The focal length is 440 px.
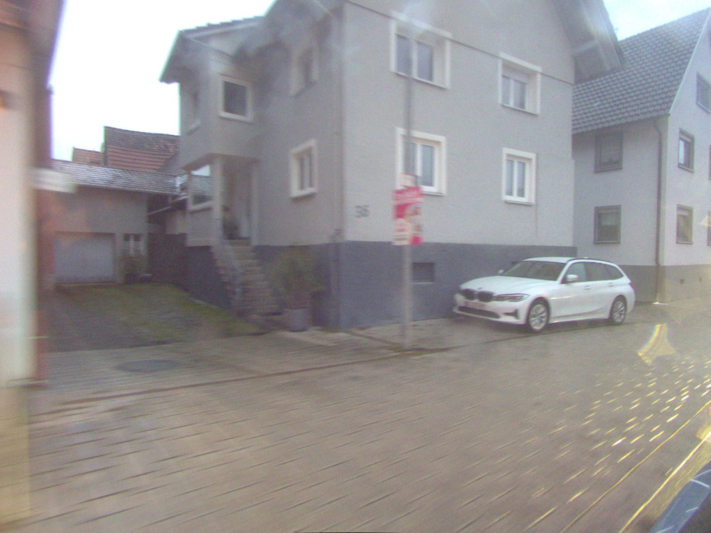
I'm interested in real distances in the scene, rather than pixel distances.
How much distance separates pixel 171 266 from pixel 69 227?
14.4ft

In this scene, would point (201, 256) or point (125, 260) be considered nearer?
point (201, 256)

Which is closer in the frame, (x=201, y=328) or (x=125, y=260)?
(x=201, y=328)

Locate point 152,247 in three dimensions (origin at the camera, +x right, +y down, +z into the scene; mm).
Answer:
(-9031, -804, 19505)

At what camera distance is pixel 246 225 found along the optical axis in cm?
1435

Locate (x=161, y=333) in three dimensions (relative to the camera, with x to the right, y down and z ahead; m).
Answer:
(-3.87, 1.29, 8.75)

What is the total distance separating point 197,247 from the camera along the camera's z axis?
1346 cm

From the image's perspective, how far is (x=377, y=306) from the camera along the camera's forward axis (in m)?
9.00

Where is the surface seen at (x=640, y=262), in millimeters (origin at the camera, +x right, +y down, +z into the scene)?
(10669, -144, 16664)

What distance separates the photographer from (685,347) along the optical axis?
7523mm

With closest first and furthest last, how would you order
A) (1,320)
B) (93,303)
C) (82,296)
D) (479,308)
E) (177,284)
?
(1,320), (479,308), (93,303), (82,296), (177,284)

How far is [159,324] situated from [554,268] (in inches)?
333

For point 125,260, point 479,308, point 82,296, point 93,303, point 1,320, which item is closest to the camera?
point 1,320

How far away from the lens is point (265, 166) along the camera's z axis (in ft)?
40.6

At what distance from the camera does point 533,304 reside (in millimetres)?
8329

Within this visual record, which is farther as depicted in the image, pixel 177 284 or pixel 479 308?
pixel 177 284

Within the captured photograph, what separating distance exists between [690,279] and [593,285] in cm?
1126

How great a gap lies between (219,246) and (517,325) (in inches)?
306

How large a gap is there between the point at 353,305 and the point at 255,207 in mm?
5708

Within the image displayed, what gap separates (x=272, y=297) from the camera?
450 inches

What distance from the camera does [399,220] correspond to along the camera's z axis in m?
6.94

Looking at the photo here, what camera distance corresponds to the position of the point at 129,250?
18.9 m

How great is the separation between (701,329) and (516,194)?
486 cm
